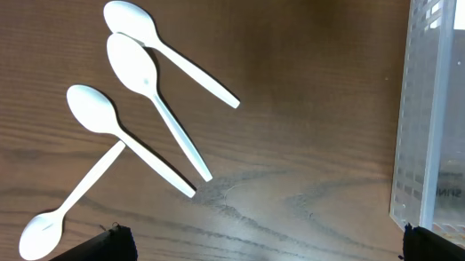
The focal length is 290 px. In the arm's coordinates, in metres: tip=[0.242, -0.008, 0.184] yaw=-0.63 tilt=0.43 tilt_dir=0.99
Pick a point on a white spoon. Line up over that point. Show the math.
White spoon: pixel (41, 236)
Spot straight below the gripper: (268, 168)
Offset right in the picture ~ -0.237 m
Offset up in the picture ~ -0.076 m
Picture right, in the arm's axes = (cos(yaw), sin(yaw)) = (cos(-0.63), sin(-0.63)) = (0.808, -0.589)
Picture up, in the arm's axes = (-sin(yaw), cos(yaw)) = (0.589, 0.808)
Move = offset right * picture right + offset up * picture up = -0.237 * (0.808, -0.589) + (-0.076) * (0.589, 0.808) = (-0.236, 0.078) m
New position = tip + move = (0.242, -0.008) + (-0.236, 0.078) = (0.006, 0.070) m
Length of the move = sqrt((-0.236)**2 + 0.078**2) = 0.249 m
Lined up before moving (within 0.02 m)? 0.249 >= 0.02, so no
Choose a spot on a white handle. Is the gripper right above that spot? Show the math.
White handle: pixel (180, 137)
Spot straight below the gripper: (268, 168)
Offset right in the picture ~ -0.088 m
Offset up in the picture ~ 0.031 m
Picture right, in the arm's axes = (cos(yaw), sin(yaw)) = (cos(-0.63), sin(-0.63)) = (0.808, -0.589)
Picture up, in the arm's axes = (-sin(yaw), cos(yaw)) = (0.589, 0.808)
Move = offset right * picture right + offset up * picture up = -0.088 * (0.808, -0.589) + 0.031 * (0.589, 0.808) = (-0.053, 0.077) m
New position = tip + move = (0.242, -0.008) + (-0.053, 0.077) = (0.189, 0.069) m
Length of the move = sqrt((-0.053)**2 + 0.077**2) = 0.093 m
Lined up (within 0.02 m)? 0.093 >= 0.02, so no
